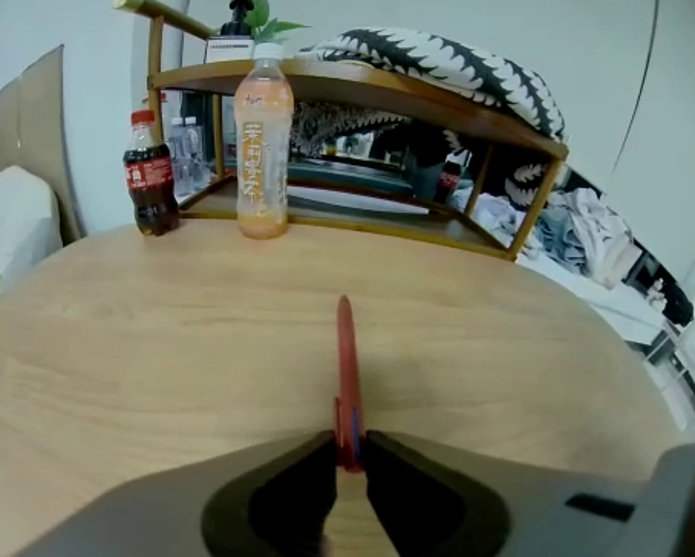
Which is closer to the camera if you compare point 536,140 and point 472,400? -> point 472,400
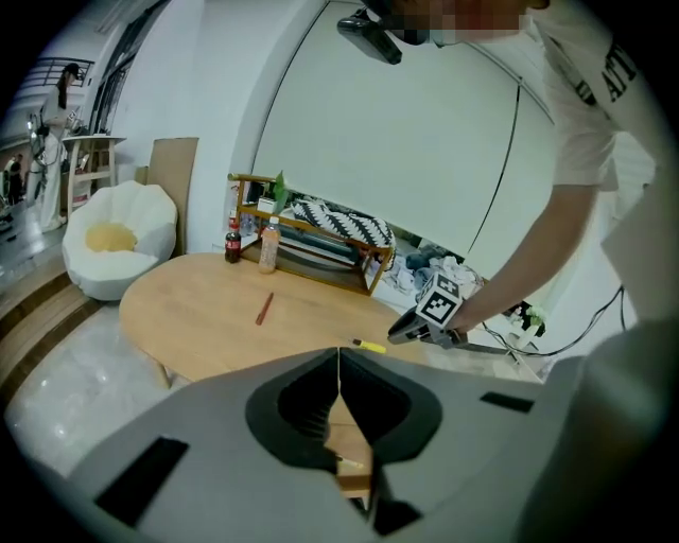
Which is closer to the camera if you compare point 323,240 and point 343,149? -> point 343,149
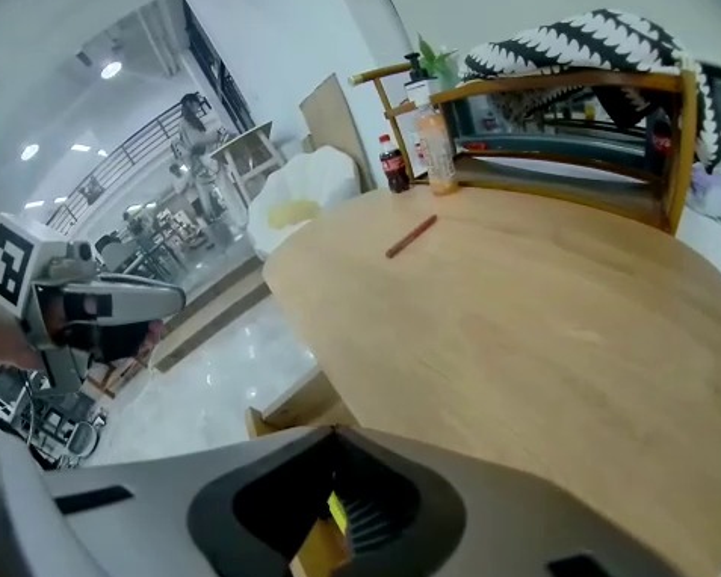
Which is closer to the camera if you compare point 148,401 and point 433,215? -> point 433,215
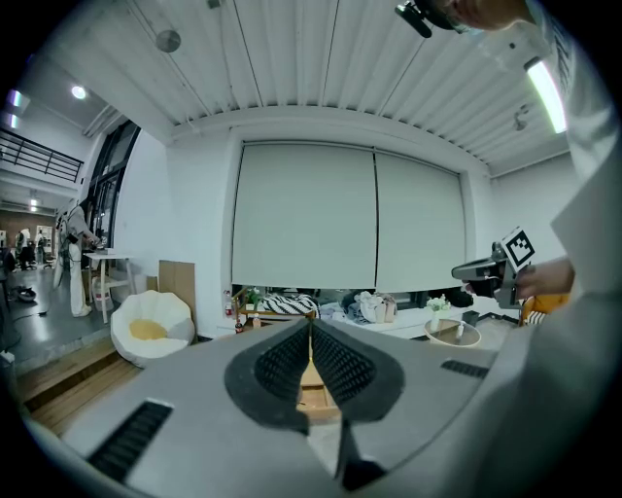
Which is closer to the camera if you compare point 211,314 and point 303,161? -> point 211,314
